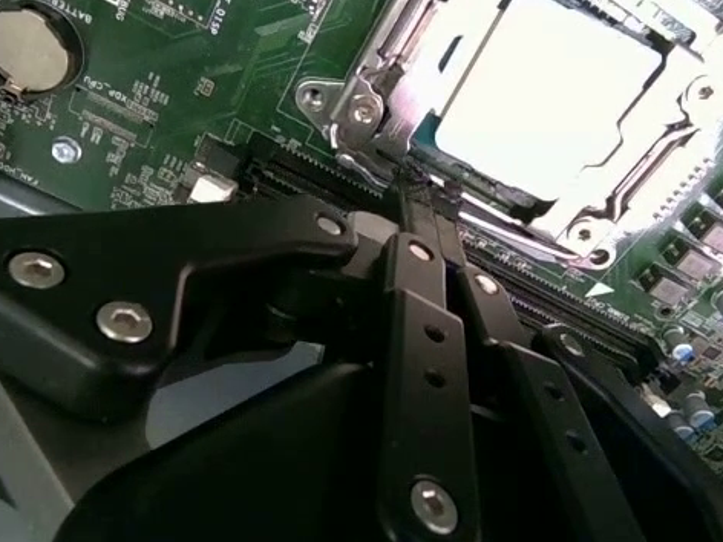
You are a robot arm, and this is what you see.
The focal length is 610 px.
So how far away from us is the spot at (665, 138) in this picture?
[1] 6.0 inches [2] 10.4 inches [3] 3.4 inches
[1]
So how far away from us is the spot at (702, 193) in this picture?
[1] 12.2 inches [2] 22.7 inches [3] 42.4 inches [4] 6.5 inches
[4]
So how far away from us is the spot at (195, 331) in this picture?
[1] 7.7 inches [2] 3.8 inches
[2]
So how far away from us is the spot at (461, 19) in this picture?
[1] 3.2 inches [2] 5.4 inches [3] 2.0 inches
[2]
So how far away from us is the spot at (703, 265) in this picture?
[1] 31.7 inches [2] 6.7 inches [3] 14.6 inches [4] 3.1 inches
[2]
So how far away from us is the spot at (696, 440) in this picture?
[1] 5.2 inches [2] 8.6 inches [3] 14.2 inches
[2]
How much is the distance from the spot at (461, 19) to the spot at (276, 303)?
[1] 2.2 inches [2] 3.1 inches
[2]
